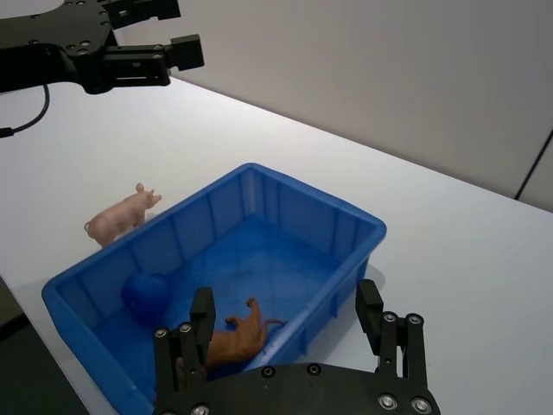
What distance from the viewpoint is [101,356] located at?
0.217 metres

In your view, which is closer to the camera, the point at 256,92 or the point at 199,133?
the point at 199,133

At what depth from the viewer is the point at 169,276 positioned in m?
0.349

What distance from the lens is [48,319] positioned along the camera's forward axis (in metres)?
0.317

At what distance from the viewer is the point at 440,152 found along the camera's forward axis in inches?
19.74

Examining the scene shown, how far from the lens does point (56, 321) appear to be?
23.7 cm

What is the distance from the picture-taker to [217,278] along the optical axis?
350mm

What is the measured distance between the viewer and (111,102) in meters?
0.716

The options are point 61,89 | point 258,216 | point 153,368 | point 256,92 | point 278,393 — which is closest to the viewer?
point 278,393

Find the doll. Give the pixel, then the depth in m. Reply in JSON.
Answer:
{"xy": [122, 217], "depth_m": 0.371}

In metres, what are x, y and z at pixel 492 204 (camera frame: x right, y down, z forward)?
(0.286, -0.005, 0.443)

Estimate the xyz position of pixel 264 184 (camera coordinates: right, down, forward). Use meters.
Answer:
(-0.012, -0.026, 0.385)

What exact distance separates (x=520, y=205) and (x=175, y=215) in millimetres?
431

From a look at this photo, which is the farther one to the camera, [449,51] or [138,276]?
[449,51]

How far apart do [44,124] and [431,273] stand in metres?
0.713

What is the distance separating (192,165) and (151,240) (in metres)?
0.237

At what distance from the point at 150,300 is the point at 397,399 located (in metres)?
0.240

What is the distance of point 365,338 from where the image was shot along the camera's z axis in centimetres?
30.0
